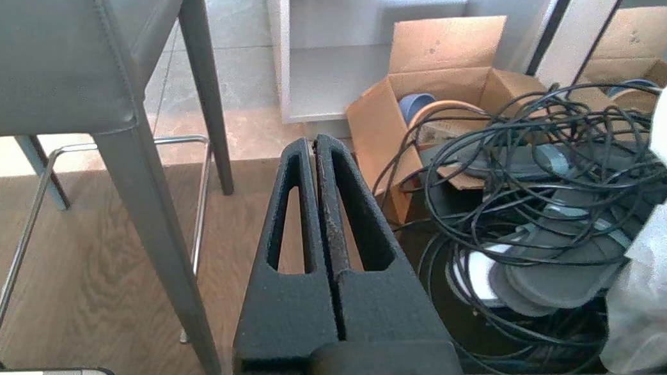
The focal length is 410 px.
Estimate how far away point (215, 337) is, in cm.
73.3
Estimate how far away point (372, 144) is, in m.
0.826
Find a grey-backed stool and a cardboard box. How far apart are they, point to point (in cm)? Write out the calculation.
Grey-backed stool: pixel (24, 16), depth ≈ 25.9 cm
Cardboard box: pixel (442, 53), depth ≈ 88.7 cm
Offset across the image ≈ 52.6 cm
Depth offset = 88.7 - 25.9 = 62.8 cm
Straight-line distance = sqrt(offset across the image^2 + depth offset^2) = sqrt(52.6^2 + 62.8^2) = 81.9 cm
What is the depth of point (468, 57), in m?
0.897
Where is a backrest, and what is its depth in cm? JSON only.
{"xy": [2, 61], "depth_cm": 27.9}
